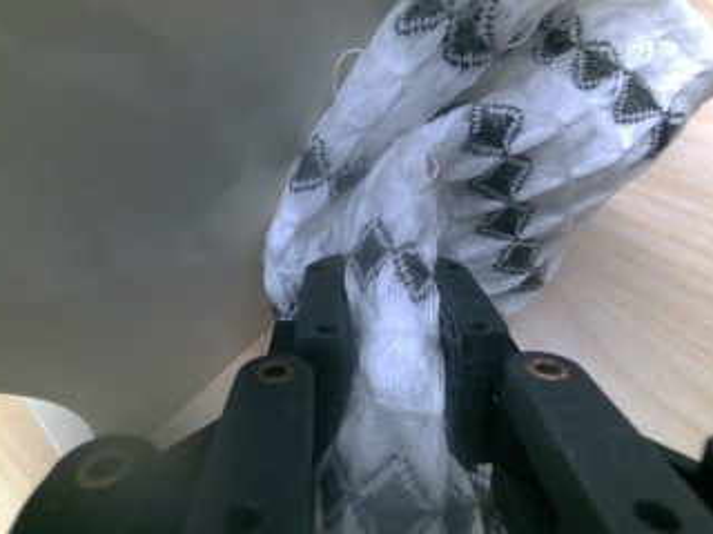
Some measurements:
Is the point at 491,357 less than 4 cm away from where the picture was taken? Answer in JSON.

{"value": false}

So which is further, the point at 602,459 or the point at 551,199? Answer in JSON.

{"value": "point at 551,199"}

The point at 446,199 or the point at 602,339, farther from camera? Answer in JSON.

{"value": "point at 602,339"}

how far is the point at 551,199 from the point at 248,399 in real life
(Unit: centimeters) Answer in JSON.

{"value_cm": 6.8}

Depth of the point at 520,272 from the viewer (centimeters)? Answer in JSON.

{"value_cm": 10.5}

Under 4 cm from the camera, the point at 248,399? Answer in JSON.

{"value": false}

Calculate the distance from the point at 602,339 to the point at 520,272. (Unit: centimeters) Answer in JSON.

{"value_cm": 5.8}

